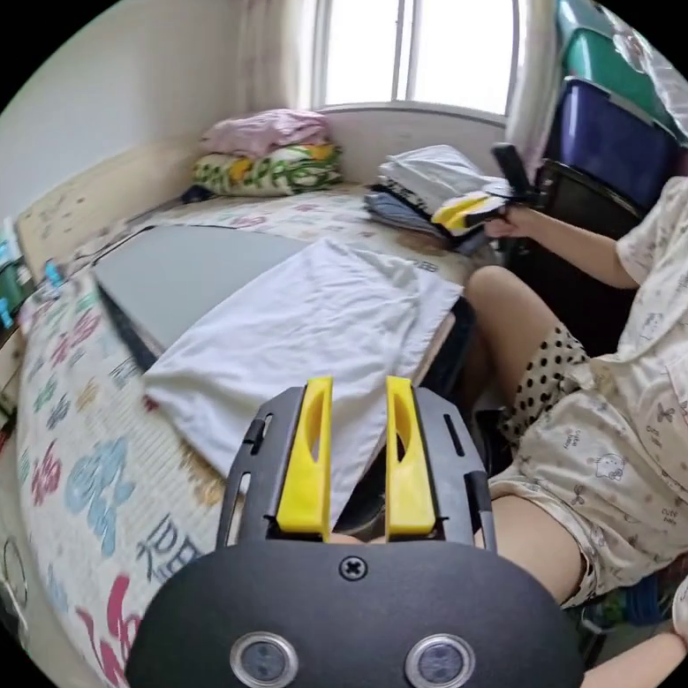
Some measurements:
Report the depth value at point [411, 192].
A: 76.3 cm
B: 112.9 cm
B
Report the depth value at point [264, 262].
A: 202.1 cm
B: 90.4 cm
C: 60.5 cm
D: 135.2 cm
B
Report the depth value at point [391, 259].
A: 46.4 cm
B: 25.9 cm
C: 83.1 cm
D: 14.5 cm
C
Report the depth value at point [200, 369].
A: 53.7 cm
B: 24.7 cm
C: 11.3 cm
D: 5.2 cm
A
